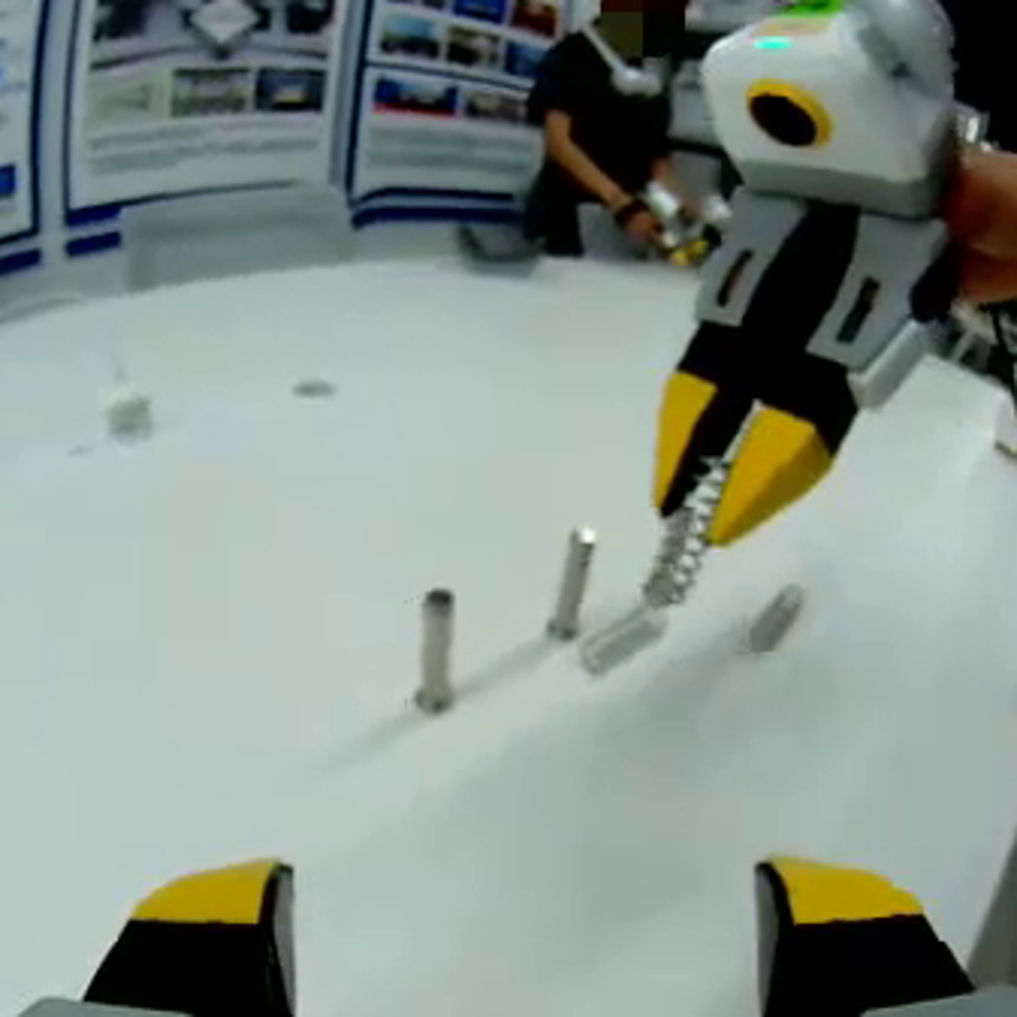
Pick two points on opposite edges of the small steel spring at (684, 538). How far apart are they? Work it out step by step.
Physical span ≈ 5.0 cm
Edge pixels: (662, 605), (710, 462)
Span in pixels = sqrt((710 - 662)^2 + (605 - 462)^2) = 151 px
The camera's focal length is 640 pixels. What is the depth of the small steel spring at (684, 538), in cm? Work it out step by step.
Distance = focal length * physical span / span in pixels = 640 * 5.0 / 151 = 21.2 cm
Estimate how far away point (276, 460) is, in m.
0.42
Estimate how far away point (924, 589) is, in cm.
39.9
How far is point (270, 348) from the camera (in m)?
0.61
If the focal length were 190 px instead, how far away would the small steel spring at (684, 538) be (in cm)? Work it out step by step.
Distance = focal length * physical span / span in pixels = 190 * 5.0 / 151 = 6.3 cm
